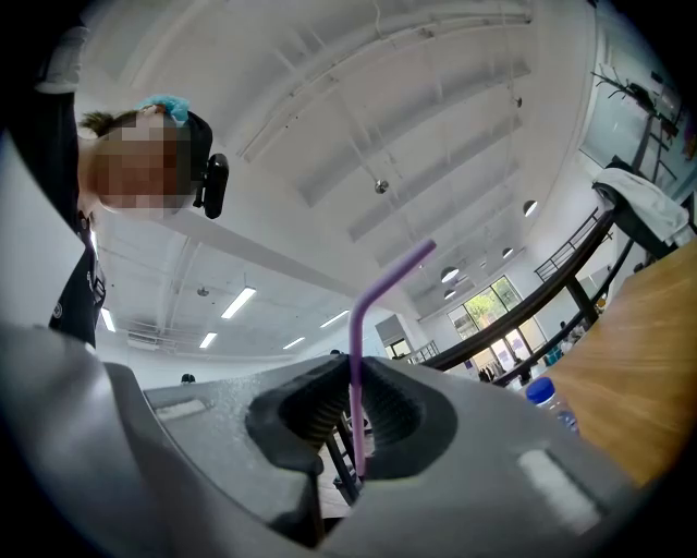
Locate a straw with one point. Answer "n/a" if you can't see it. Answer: <355, 360>
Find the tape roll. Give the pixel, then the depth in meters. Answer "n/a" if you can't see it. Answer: n/a
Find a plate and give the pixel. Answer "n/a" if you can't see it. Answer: n/a
